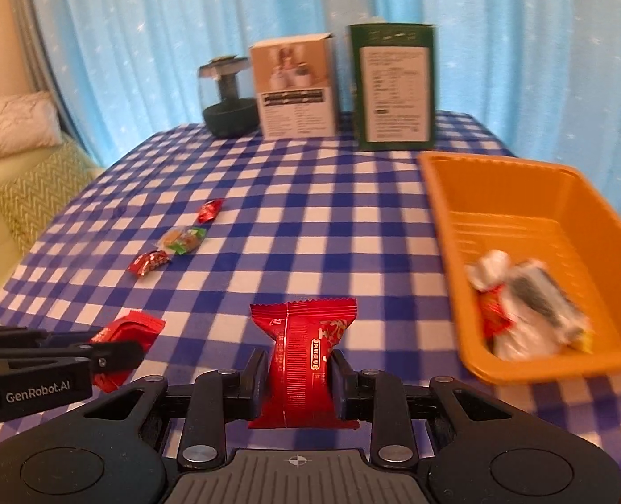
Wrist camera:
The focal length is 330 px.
Which is closer to where the photo was taken from, point [270, 219] or point [396, 440]?

point [396, 440]

Estimate the distance from the camera to point [364, 436]. [centimeters]

about 18.2 cm

Where along the depth axis is point [116, 484], counting from the camera? [centimeters]

about 4.0 cm

How far is point [416, 363] from me, looking through this camera? [centimeters]

about 21.9 cm

Need to know if point [51, 106] is further from the camera than point [486, 58]. (Y/N)

Y

Calculate the distance from point [51, 106] to point [486, 58]. [centimeters]

about 158.8 cm

how far between point [116, 484] and point [270, 219]
[centimeters]

about 34.8 cm

